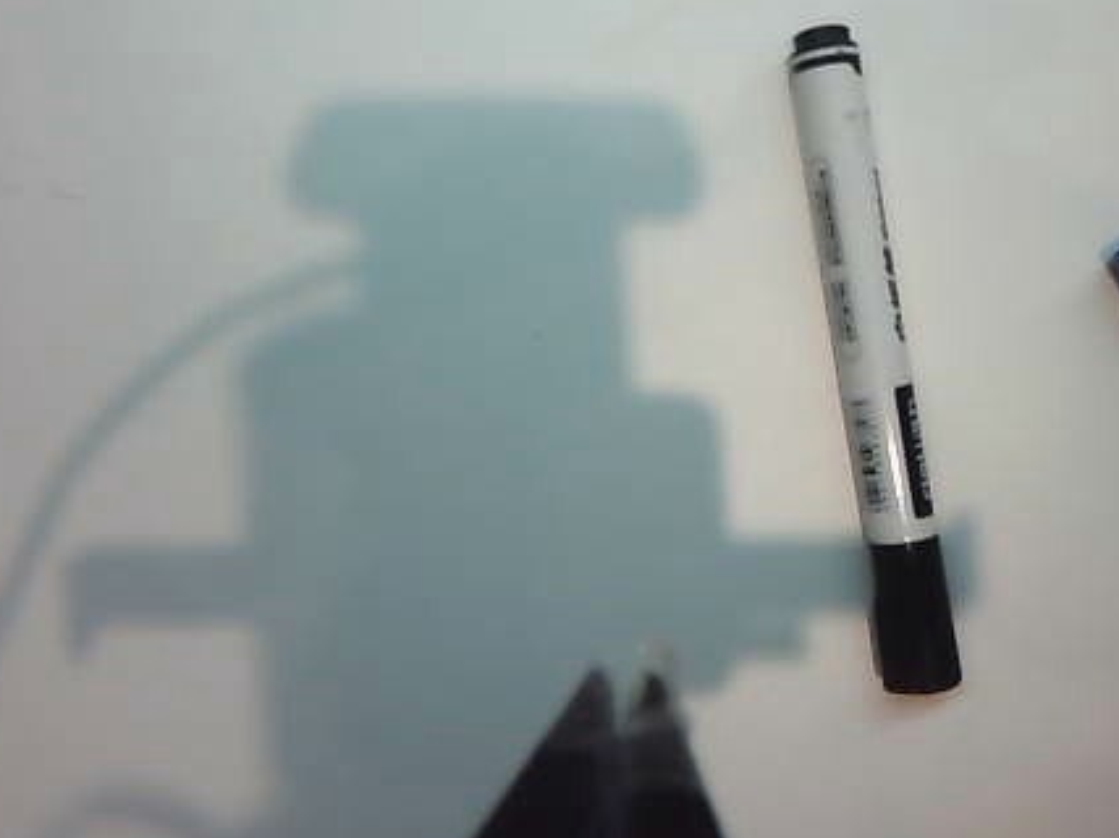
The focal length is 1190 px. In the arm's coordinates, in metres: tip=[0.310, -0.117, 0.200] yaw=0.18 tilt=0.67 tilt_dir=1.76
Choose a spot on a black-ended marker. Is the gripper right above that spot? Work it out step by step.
Black-ended marker: at (915, 648)
Spot straight below the gripper: (696, 537)
Error right in the picture ≈ 0.047 m
Error up in the picture ≈ -0.021 m
Picture right, in the arm's axes = (cos(yaw), sin(yaw)) = (cos(0.18), sin(0.18)) = (0.984, 0.179)
Picture up, in the arm's axes = (-sin(yaw), cos(yaw)) = (-0.179, 0.984)
Move = error right × picture right + error up × picture up = 0.047 × (0.984, 0.179) + (-0.021) × (-0.179, 0.984) = (0.050, -0.012) m
New position = tip + move = (0.310, -0.117) + (0.050, -0.012) = (0.360, -0.129) m
Length of the move = √(0.050² + (-0.012)²) = 0.051 m
Lined up (within 0.02 m)? 0.051 ≥ 0.02, so no
